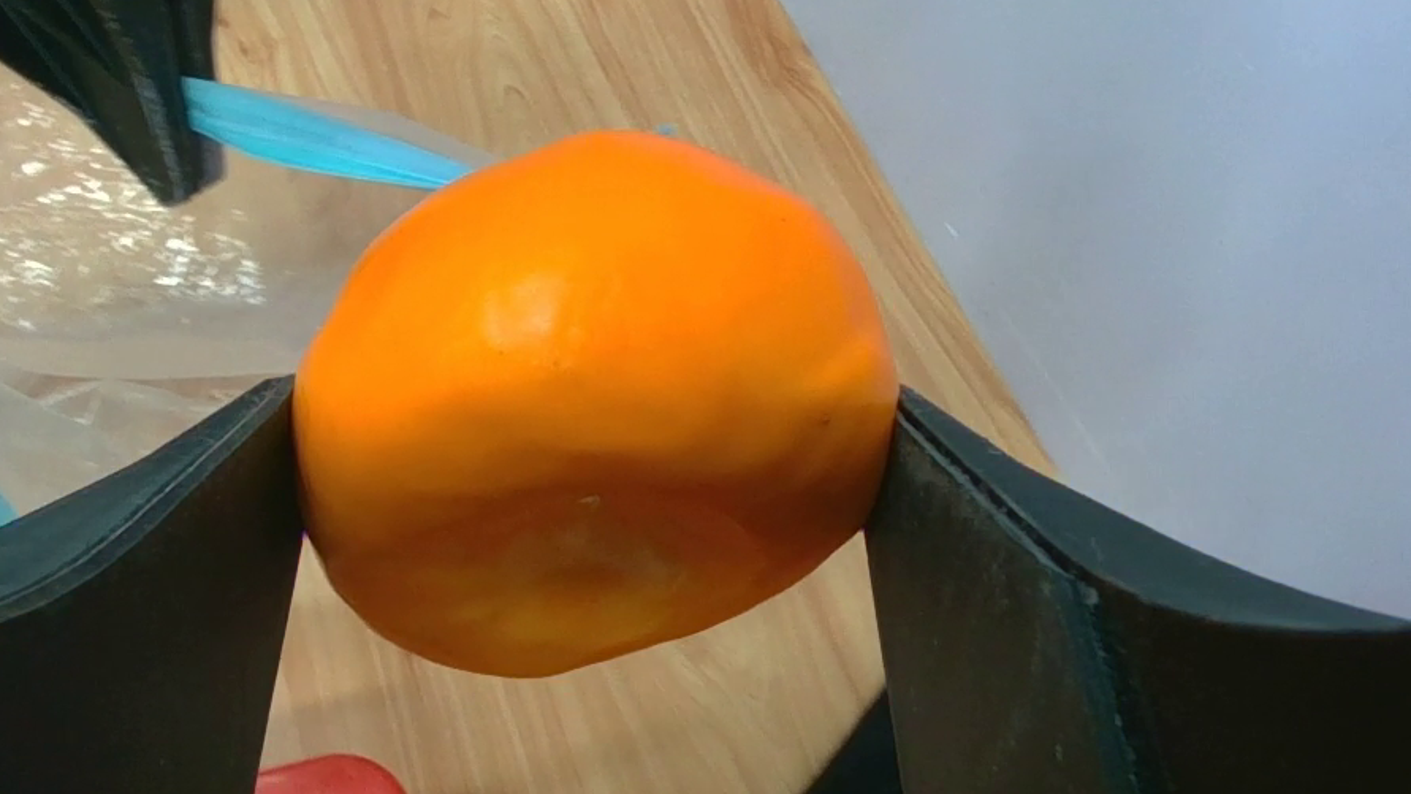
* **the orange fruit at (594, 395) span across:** 7cm
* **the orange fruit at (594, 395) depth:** 11cm
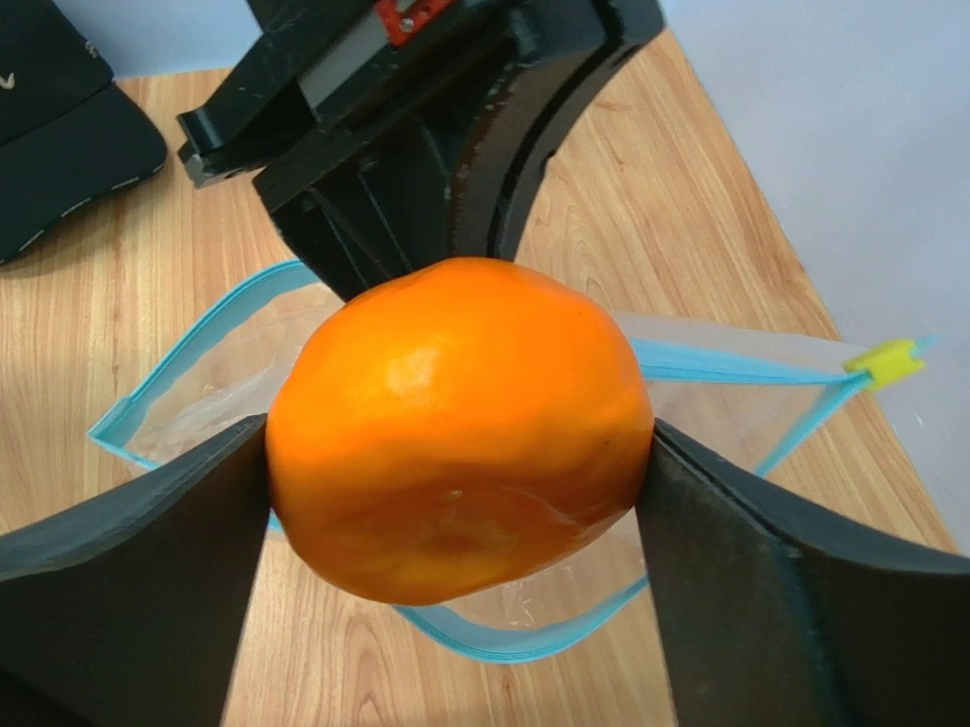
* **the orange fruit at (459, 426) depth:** 11cm
